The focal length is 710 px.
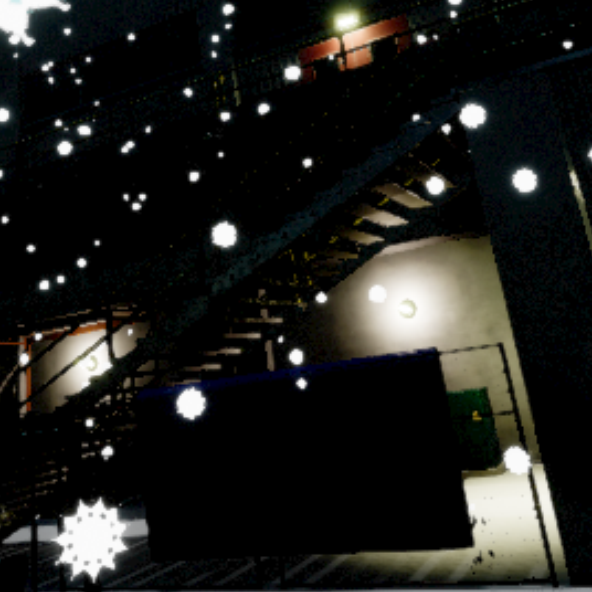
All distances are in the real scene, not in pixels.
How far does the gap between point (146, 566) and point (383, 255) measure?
848 centimetres

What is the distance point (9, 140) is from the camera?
72.1 feet

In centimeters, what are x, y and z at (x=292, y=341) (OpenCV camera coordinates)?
(-12, 89, 1772)

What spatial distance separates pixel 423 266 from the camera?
53.7 ft

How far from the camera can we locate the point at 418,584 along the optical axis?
8.07m

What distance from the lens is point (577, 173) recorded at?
24.5 ft

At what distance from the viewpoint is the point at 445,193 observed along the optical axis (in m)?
11.1

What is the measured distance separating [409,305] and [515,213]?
29.2 feet

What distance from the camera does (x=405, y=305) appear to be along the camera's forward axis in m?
16.1

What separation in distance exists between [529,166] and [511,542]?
468cm

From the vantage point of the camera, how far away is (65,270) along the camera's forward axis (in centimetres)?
2094

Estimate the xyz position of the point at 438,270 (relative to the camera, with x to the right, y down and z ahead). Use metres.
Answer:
(3.17, -0.72, 16.22)

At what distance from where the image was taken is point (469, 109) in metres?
4.65

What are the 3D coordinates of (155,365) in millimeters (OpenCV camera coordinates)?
(-3702, 1594, 19276)

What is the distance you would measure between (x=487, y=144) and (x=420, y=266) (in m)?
8.80

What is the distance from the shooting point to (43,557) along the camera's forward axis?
12830 mm
